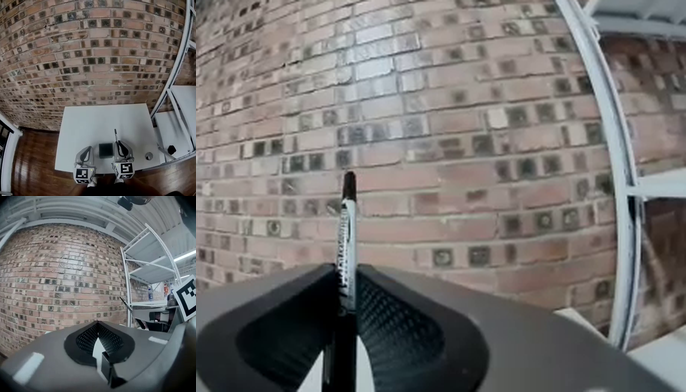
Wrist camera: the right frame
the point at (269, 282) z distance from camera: 0.070 meters.
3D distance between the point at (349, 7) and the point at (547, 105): 0.656 meters.
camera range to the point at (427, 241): 0.541 meters.
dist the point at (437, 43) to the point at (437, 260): 0.551 meters.
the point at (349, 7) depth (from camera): 0.540 meters.
